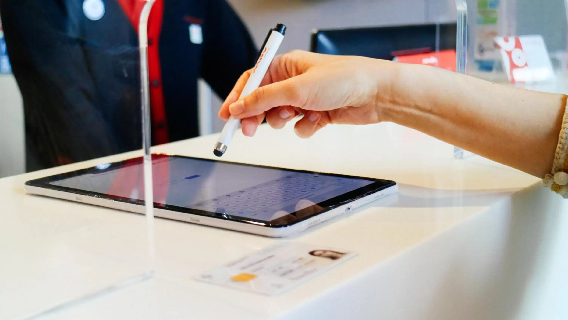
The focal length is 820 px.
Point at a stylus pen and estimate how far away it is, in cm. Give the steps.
Position in the image: (253, 83)
Edge pixels: (216, 155), (282, 24)
Size in the image = √((282 − 216)² + (155 − 24)²) = 147 px
Physical size ≈ 11.0 cm
Depth = focal length × physical size / size in the image = 820 × 11.0 / 147 = 61.4 cm
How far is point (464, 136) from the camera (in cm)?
59.4
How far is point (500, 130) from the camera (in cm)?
58.2
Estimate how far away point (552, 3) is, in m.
0.81
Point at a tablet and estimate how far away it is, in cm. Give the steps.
Position in the image: (218, 194)
Edge pixels: (25, 185), (394, 191)
Size in the image = √((394 − 25)² + (191 − 185)²) = 369 px
Physical size ≈ 24.8 cm
Depth = focal length × physical size / size in the image = 820 × 24.8 / 369 = 55.1 cm
